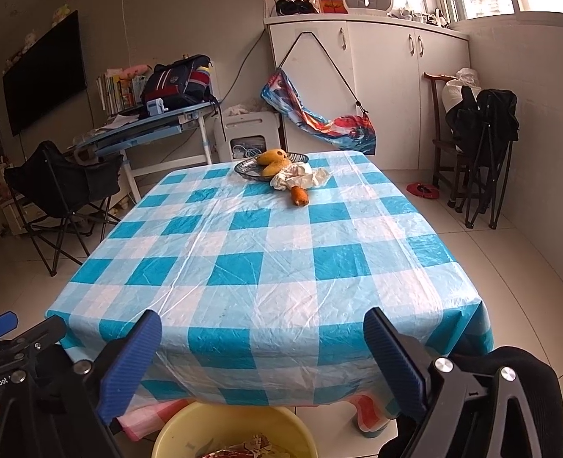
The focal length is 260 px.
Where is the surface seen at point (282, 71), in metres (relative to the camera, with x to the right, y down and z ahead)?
(0.020, -0.806, 1.158)

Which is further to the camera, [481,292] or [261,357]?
[481,292]

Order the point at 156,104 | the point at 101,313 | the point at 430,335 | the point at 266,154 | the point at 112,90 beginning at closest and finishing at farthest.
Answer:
the point at 430,335 < the point at 101,313 < the point at 266,154 < the point at 156,104 < the point at 112,90

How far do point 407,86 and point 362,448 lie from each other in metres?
1.56

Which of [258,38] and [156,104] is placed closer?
[156,104]

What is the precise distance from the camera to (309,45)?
42.77 inches

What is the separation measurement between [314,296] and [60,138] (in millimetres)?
2414

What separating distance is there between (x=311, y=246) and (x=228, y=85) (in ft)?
4.84

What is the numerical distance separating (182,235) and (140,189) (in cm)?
162.8

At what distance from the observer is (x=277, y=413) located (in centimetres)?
28.8

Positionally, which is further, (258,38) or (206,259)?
(258,38)

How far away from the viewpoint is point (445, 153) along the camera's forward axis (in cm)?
127.0

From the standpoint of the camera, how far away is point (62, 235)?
0.91 meters

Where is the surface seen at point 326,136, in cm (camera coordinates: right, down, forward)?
(23.7, -47.7, 127.1)

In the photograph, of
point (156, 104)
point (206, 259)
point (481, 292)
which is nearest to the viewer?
point (206, 259)

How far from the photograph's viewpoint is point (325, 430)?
0.43 m

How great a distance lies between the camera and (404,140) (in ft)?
4.35

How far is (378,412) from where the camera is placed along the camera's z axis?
0.28 m

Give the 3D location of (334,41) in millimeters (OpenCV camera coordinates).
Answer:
(289, -962, 1063)

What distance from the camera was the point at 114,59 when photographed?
4.056 ft

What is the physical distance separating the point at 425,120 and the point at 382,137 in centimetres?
30.1

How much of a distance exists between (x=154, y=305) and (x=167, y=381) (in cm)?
10.4

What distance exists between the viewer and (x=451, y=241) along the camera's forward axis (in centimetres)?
95.7
